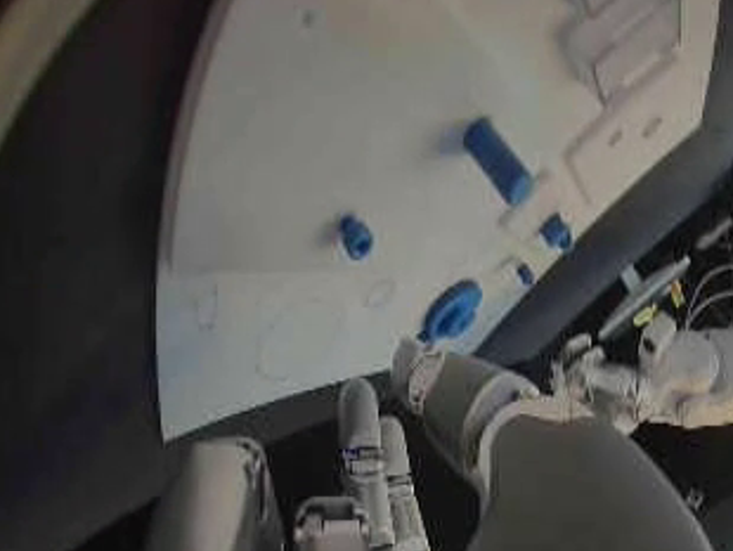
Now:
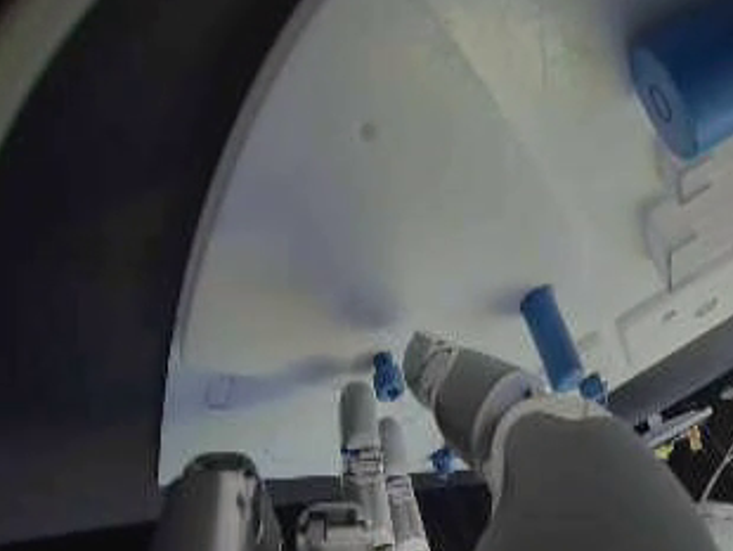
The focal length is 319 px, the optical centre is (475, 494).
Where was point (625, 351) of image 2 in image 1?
[580, 187]
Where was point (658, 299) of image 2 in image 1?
[598, 124]
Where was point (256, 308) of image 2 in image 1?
[231, 206]
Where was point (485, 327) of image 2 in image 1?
[438, 180]
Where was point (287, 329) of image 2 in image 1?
[260, 221]
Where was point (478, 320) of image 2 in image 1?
[430, 173]
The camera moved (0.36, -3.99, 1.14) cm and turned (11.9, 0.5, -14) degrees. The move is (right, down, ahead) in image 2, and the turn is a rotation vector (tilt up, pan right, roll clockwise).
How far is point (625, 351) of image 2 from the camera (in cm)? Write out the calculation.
Match in image 1: (580, 187)
Lens distortion: too large to triangulate
Depth ~ 25.4 cm
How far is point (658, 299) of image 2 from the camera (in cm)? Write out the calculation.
Match in image 1: (598, 124)
Lens distortion: too large to triangulate
Depth ~ 18.8 cm
